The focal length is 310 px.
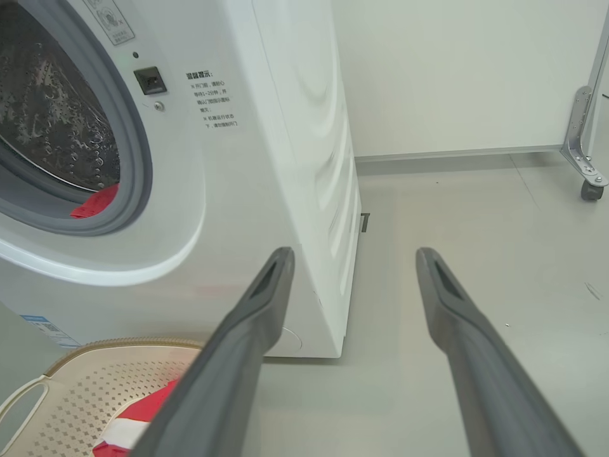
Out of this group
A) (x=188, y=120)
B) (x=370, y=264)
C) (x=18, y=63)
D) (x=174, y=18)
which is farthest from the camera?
(x=370, y=264)

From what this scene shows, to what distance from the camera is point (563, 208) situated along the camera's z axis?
695 millimetres

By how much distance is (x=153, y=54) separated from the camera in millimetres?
273

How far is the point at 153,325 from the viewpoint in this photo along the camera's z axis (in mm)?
523

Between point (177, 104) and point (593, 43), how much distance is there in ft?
3.016

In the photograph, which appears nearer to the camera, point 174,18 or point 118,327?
point 174,18

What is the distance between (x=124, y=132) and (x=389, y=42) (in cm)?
68.7

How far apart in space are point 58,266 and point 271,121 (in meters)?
0.417

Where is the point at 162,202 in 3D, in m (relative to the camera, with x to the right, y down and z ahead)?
(-0.163, -0.029, 0.374)

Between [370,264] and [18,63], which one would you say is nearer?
[18,63]

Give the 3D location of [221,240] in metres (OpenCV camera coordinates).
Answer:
(-0.096, 0.014, 0.366)

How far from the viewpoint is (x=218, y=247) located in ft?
1.220

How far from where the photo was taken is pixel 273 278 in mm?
94

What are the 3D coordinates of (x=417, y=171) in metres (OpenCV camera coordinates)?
(0.370, -0.192, 1.018)

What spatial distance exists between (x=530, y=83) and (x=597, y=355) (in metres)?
0.659

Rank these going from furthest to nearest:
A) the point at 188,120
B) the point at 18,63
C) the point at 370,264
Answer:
1. the point at 370,264
2. the point at 18,63
3. the point at 188,120

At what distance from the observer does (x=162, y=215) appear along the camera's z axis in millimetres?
385

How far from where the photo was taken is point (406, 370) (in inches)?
18.82

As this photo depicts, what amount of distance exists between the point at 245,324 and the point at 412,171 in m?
1.042

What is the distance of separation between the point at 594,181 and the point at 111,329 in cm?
107.6

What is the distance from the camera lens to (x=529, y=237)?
64.6 centimetres

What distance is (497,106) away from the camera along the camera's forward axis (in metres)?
0.784

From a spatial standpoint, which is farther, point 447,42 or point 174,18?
point 447,42
